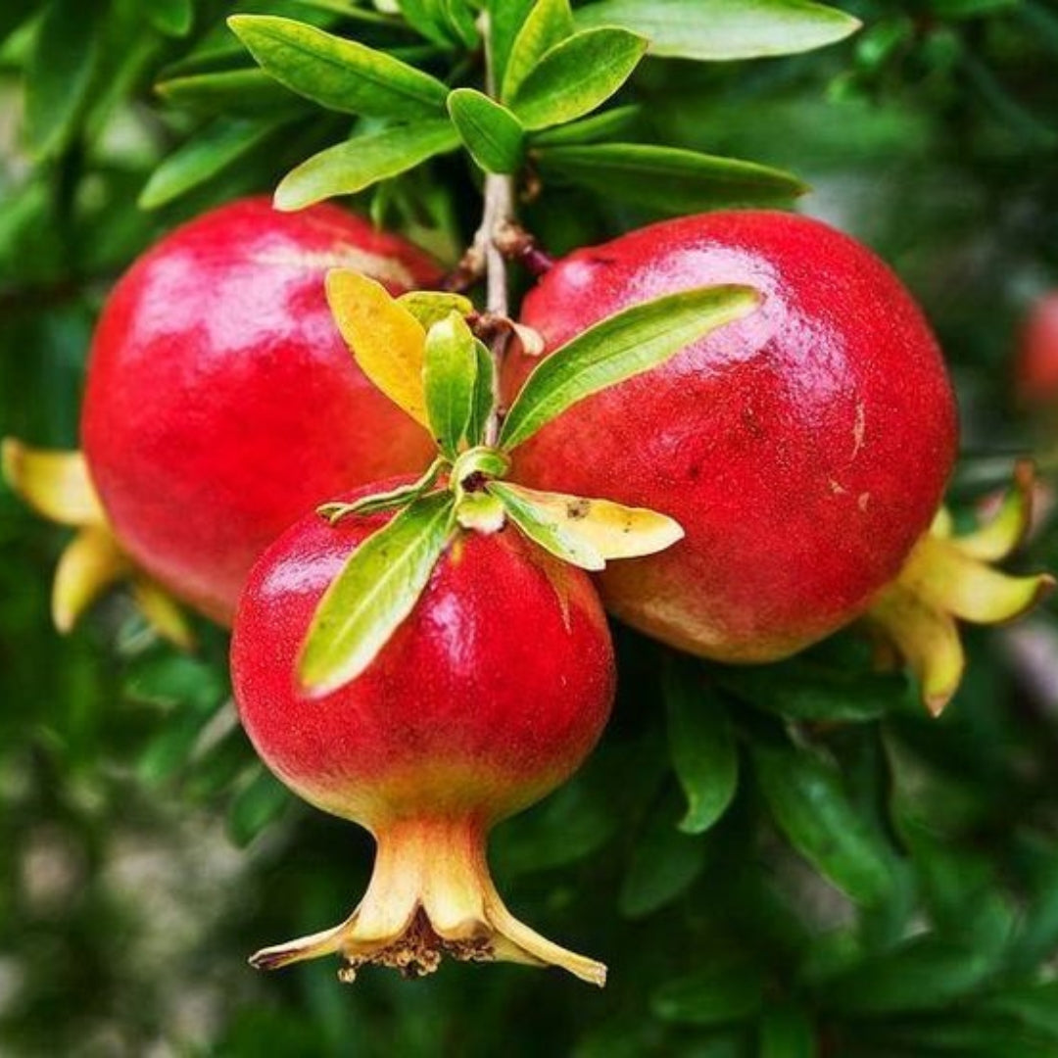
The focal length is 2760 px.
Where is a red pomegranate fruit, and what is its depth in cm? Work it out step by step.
Pixel: (431, 730)
Edge pixels: (384, 518), (431, 967)
Apparent span = √((431 − 384)² + (967 − 518)²) = 451 px
Physical span ≈ 7.5 cm
Distance from the camera = focal length × physical span / apparent span = 2760 × 7.5 / 451 = 45.9 cm
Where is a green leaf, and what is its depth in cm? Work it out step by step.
Pixel: (670, 176)
Edge pixels: (534, 158), (803, 192)
Apparent span = √((803 − 534)² + (192 − 158)²) = 271 px
Physical span ≈ 5.2 cm
Distance from the camera = focal length × physical span / apparent span = 2760 × 5.2 / 271 = 53.0 cm
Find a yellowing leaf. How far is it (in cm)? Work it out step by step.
Pixel: (603, 523)
Edge pixels: (504, 491), (675, 542)
Apparent span = √((675 − 504)² + (542 − 491)²) = 178 px
Physical span ≈ 3.0 cm
Distance from the camera = focal length × physical span / apparent span = 2760 × 3.0 / 178 = 46.5 cm
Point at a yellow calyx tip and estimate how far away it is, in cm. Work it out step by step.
Pixel: (431, 913)
Edge pixels: (253, 954), (605, 967)
Apparent span = √((605 − 253)² + (967 − 954)²) = 352 px
Physical span ≈ 6.0 cm
Distance from the camera = focal length × physical span / apparent span = 2760 × 6.0 / 352 = 47.0 cm
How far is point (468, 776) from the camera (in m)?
0.461
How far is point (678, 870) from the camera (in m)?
0.597
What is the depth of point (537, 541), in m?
0.456
